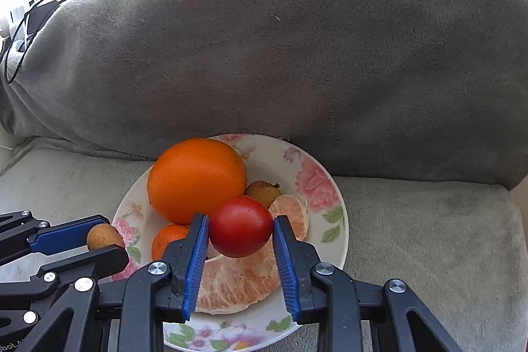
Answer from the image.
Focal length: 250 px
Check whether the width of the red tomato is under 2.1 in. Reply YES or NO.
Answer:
YES
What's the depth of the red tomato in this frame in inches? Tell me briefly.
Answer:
Its depth is about 4 in.
